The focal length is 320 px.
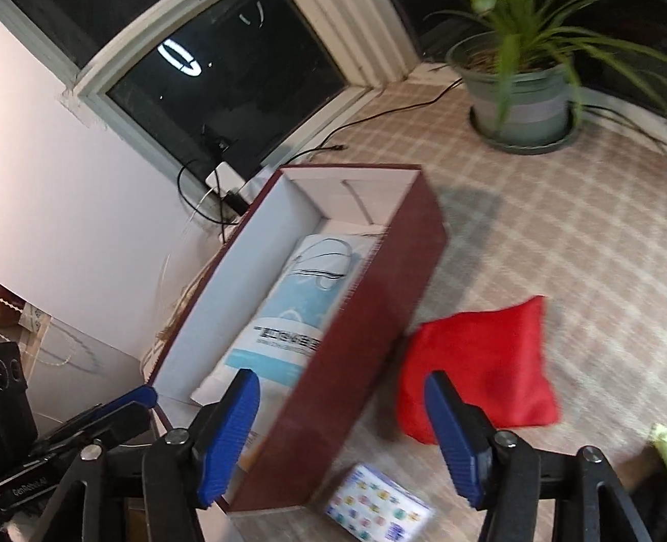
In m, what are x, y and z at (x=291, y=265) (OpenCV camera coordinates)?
(-0.048, -0.006, 0.362)

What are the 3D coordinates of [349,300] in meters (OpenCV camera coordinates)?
(0.011, 0.020, 0.212)

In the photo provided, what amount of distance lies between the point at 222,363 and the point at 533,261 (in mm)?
322

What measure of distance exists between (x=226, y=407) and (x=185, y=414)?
10.42 inches

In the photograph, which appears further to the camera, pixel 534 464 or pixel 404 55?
pixel 404 55

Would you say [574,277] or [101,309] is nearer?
[574,277]

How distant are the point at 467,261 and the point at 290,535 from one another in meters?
0.326

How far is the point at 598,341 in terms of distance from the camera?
0.190 meters

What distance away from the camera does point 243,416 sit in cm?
9.6

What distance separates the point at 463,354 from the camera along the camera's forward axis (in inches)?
8.23

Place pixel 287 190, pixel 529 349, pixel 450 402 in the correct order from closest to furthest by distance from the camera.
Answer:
pixel 450 402
pixel 529 349
pixel 287 190

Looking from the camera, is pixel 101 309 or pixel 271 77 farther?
pixel 271 77

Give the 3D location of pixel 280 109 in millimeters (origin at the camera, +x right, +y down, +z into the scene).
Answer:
(-101, -305, 538)

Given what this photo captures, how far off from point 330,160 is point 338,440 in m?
0.423

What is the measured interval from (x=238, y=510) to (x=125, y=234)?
419 mm

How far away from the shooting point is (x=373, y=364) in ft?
0.844

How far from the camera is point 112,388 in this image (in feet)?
1.618

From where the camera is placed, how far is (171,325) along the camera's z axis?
488 millimetres

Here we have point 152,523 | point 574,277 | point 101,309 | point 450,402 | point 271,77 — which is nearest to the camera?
point 152,523

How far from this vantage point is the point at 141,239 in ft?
1.427

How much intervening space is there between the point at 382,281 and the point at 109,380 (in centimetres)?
58.0

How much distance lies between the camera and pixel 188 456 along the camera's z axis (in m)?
0.067

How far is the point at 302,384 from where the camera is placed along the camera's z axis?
194 millimetres
